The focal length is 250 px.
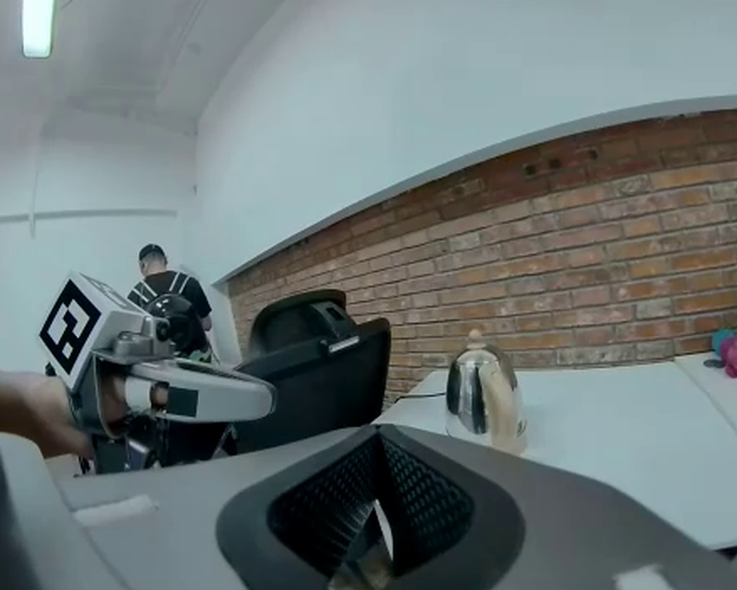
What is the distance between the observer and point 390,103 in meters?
0.80

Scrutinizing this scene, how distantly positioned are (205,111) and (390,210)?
251.0 cm

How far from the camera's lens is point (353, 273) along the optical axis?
3.865ft

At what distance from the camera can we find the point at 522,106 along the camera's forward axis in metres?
0.54

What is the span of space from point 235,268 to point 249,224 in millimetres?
363

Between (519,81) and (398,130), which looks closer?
(519,81)

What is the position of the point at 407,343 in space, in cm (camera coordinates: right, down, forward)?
(15.8, 20.1, 102.6)

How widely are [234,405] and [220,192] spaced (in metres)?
2.12

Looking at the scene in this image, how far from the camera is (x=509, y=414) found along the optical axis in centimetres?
36.2

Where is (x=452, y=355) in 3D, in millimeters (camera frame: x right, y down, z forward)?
(312, 226, 900)

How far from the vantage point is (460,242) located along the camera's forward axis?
2.767 feet

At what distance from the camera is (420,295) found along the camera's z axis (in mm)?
967

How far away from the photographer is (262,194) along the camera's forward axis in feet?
4.46

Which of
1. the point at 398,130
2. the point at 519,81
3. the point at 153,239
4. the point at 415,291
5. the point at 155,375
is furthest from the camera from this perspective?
the point at 153,239

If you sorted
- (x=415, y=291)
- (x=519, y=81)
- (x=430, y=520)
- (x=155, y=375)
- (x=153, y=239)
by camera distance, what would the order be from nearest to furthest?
(x=430, y=520) → (x=155, y=375) → (x=519, y=81) → (x=415, y=291) → (x=153, y=239)

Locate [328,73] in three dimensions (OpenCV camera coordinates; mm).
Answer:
(-202, -1033, 970)

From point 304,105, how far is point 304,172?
366 millimetres

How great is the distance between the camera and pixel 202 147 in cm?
207.3

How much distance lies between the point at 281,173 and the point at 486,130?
1.02 meters

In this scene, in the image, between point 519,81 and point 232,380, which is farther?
point 519,81

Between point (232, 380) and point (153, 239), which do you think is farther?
point (153, 239)

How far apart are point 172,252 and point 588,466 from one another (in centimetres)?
278.7

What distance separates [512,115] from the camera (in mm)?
560
